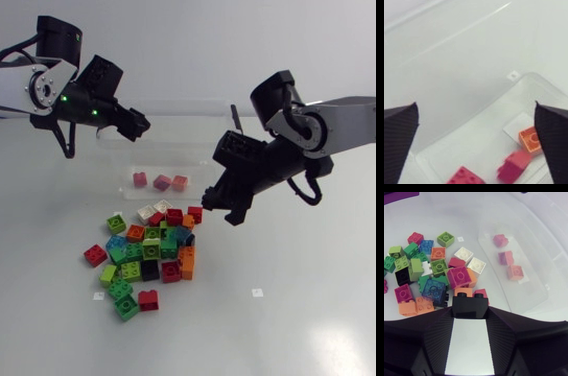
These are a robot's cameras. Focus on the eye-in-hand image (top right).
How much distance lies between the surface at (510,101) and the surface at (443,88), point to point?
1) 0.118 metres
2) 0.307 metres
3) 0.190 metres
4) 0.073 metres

1) 0.118 metres

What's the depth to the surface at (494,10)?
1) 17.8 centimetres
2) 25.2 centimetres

2) 25.2 centimetres

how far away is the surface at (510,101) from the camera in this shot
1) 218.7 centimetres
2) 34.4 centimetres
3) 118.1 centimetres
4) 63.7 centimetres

2) 34.4 centimetres

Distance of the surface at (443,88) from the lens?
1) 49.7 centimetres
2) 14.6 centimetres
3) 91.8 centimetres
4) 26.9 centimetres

4) 26.9 centimetres

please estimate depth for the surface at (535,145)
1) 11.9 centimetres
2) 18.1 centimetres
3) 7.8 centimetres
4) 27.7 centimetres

4) 27.7 centimetres

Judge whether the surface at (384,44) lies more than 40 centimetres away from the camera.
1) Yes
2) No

2) No

